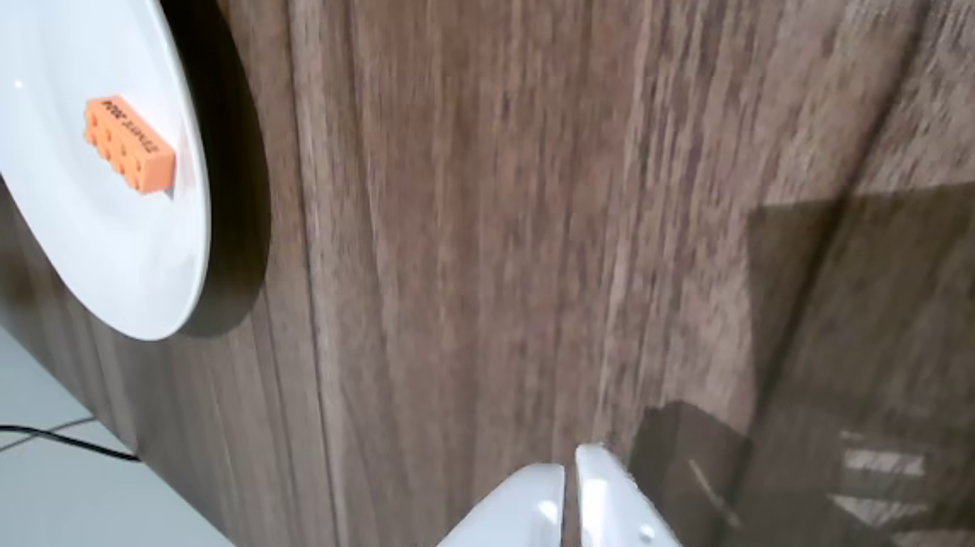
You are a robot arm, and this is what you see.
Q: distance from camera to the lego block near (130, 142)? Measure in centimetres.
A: 20.9
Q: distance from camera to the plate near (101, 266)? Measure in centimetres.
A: 27.3
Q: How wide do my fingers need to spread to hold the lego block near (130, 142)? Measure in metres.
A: 0.020
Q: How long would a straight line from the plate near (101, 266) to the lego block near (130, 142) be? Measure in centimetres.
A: 9.4
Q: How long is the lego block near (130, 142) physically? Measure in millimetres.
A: 42
